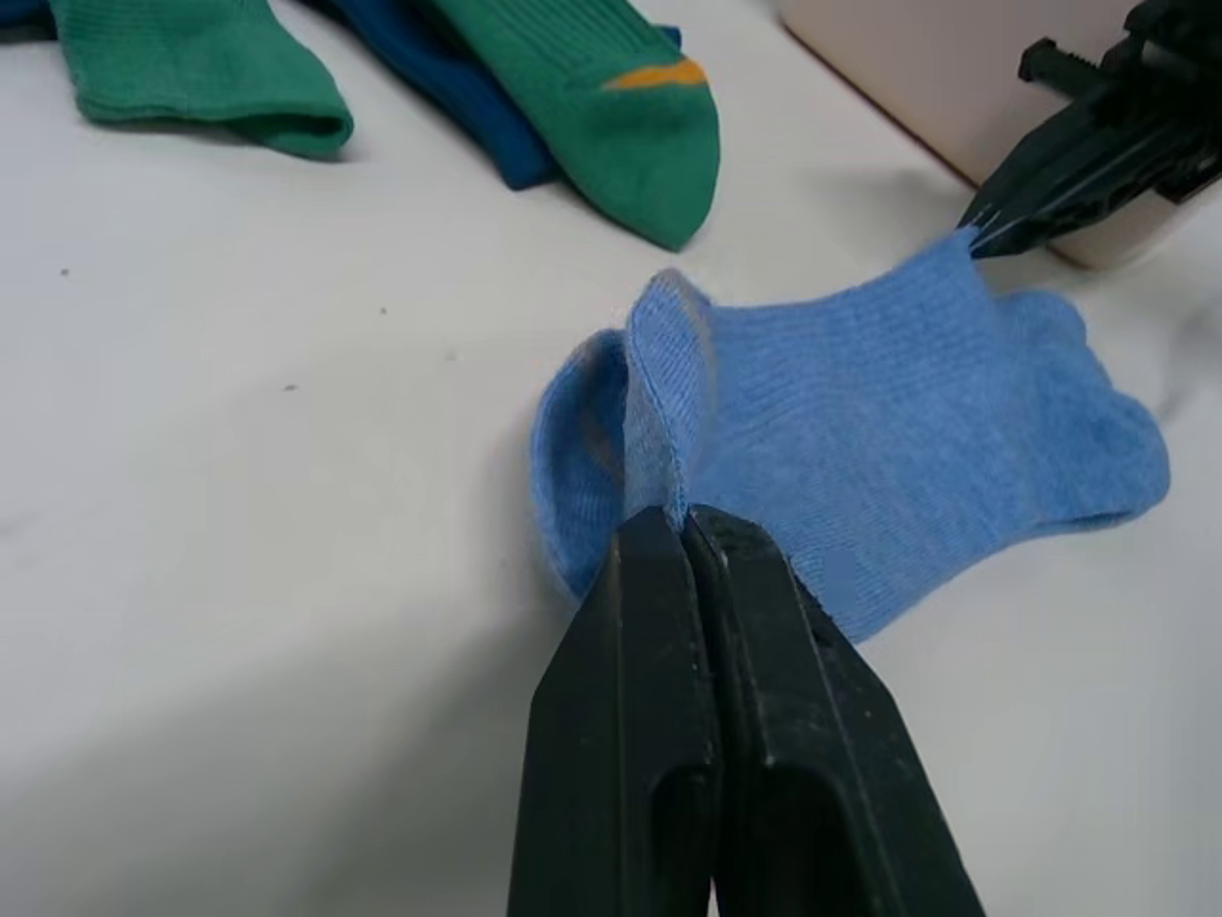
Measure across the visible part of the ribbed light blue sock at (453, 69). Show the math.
Physical span ≈ 1.8 cm
Edge pixels: (429, 96), (471, 52)
Apparent span = √((471 - 429)² + (96 - 52)²) = 61 px
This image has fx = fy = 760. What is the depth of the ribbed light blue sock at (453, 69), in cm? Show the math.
Depth = focal length × physical span / apparent span = 760 × 1.8 / 61 = 22.4 cm
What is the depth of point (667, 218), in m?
0.212
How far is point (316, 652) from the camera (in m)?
0.110
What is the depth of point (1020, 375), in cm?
20.9
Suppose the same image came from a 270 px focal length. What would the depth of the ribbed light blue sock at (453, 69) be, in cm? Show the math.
Depth = focal length × physical span / apparent span = 270 × 1.8 / 61 = 8.0 cm
